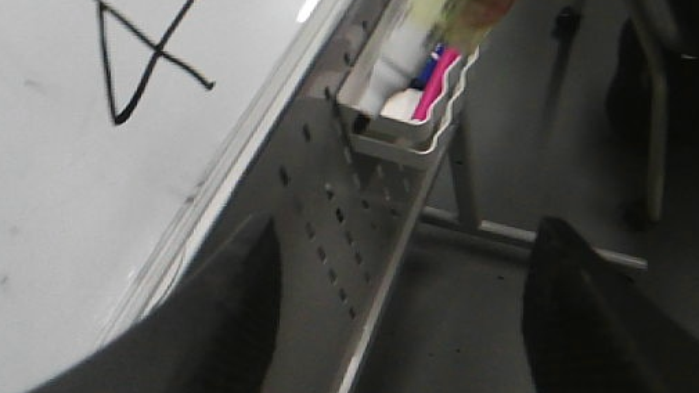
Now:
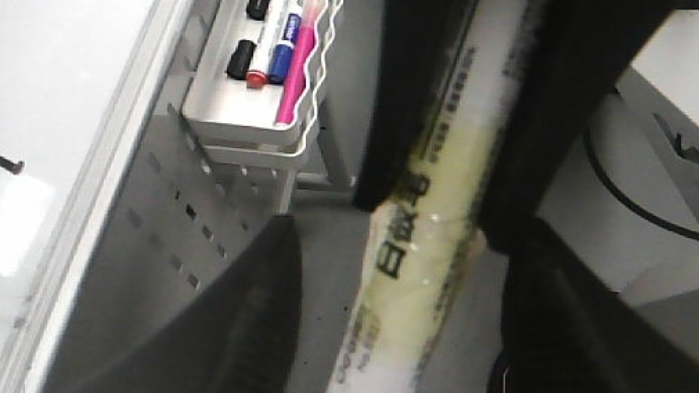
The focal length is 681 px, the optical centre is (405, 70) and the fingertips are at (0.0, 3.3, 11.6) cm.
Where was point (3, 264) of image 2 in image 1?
[186, 155]
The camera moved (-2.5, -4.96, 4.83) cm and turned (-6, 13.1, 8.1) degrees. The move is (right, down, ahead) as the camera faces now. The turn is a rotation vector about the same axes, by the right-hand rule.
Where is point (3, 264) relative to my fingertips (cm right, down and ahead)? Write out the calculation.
In image 1: (186, 155)
Lens distortion: small
Without the rotation = (186, 155) rotated by (6, -13.1, -8.1) degrees = (12, 133)
Disparity in y = 133 - 264 = -131 px
Pixels from centre = 133 - 70 = 63 px
Depth = (focal length * move down - pixels from centre * move ahead) / disparity = (681 * (-4.96) - 63 * 4.83) / (-131) = (-3377.76 - 304.29) / (-131) = -3682.05 / (-131) = 28.1 cm
Right of the camera: about -16.4 cm
Down from the camera: about 7.9 cm
Offset = (right, down, depth) - fingertips = (-16.4, 7.9, 28.1) - (0.0, 3.3, 11.6) = (-16.4, 4.6, 16.5) cm
Between the fingers? no
